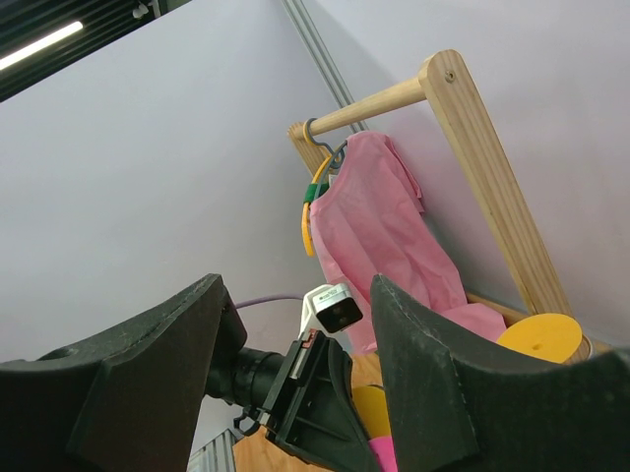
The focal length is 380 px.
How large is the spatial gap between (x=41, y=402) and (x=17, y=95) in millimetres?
964

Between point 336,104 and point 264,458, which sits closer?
point 264,458

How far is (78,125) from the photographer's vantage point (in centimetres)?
81.0

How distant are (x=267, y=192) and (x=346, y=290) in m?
0.617

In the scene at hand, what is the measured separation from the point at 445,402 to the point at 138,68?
0.946 metres

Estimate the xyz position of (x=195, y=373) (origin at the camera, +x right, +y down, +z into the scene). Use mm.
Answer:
(-35, 42, 114)

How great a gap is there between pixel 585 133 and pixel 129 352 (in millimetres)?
593

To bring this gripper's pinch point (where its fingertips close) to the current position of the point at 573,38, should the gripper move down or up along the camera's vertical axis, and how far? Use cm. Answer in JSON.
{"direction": "up", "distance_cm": 24.9}

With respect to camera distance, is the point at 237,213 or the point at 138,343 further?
the point at 237,213

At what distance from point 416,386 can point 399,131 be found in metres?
0.844

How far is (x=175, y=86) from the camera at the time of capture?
857 mm

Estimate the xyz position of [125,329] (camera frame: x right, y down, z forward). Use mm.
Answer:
(-44, 23, 90)

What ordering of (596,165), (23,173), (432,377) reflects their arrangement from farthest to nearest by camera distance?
(23,173) > (596,165) > (432,377)

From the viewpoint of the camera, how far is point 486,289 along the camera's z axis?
0.926 meters

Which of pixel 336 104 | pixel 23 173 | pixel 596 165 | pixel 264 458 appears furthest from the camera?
pixel 336 104

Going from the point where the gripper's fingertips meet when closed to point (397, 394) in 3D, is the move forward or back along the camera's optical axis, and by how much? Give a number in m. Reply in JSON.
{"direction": "back", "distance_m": 0.044}

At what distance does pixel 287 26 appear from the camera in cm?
91.9

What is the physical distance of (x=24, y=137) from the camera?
0.785 metres

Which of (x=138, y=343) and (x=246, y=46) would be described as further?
(x=246, y=46)

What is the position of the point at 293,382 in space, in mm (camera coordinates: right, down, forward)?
(-16, 130, 333)

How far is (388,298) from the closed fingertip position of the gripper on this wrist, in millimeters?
43

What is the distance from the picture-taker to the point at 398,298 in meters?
0.116

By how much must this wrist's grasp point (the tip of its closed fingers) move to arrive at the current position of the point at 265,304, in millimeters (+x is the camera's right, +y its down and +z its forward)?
(-116, 166, 855)

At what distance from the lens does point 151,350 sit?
0.273 feet

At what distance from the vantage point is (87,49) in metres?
3.148

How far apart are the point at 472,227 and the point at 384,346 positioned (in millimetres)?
784

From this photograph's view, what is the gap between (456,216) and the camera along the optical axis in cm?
86.8
